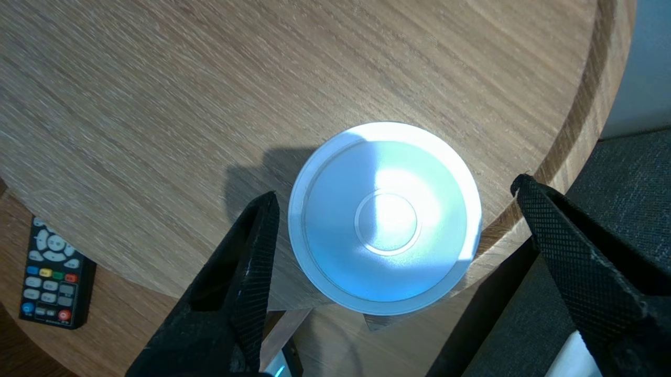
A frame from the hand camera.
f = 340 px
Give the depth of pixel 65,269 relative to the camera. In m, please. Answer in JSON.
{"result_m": 0.281}

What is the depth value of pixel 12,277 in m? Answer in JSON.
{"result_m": 0.302}

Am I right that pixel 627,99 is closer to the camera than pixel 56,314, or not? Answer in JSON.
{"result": false}

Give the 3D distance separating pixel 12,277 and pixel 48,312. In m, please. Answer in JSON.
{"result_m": 0.059}

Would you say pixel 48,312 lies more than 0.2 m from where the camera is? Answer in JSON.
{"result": true}

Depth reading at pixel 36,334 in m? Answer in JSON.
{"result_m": 0.297}

